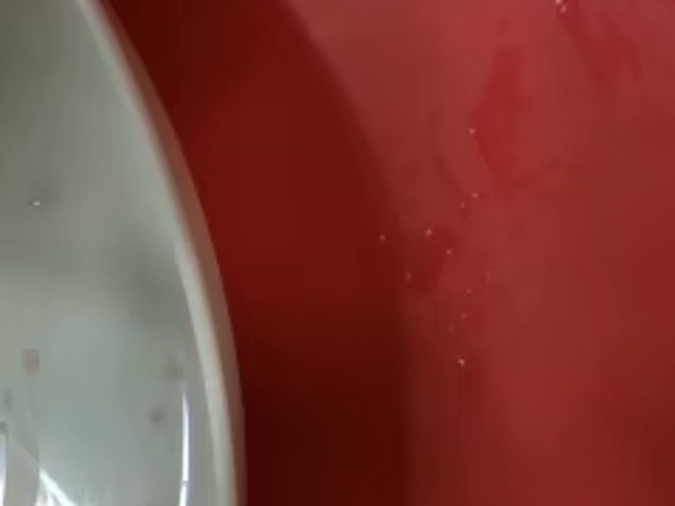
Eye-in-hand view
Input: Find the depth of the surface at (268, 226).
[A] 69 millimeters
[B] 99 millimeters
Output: B
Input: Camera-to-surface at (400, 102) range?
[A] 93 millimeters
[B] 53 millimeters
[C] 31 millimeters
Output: A
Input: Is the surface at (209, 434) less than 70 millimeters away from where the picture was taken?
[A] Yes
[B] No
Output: B
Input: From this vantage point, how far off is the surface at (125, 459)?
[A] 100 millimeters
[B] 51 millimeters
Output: A
